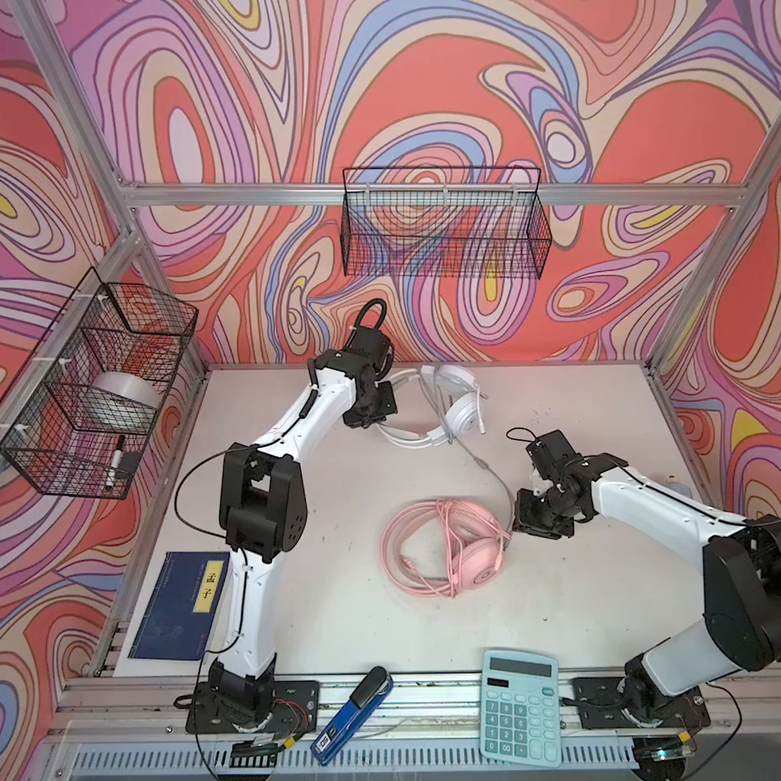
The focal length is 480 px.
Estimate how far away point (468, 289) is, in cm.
113.3
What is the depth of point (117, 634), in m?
0.835
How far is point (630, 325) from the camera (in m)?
1.216
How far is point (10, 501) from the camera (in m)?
0.675
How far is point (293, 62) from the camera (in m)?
0.792
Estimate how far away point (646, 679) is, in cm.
65.6
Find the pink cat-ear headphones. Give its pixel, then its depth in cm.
(476, 543), 82.8 cm
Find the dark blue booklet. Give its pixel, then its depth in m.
(178, 613), 0.830 m
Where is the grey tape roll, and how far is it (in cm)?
(129, 403), 71.3 cm
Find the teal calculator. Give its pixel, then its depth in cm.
(520, 691), 74.2 cm
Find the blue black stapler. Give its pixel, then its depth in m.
(379, 683), 0.722 m
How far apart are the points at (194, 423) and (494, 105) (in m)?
0.912
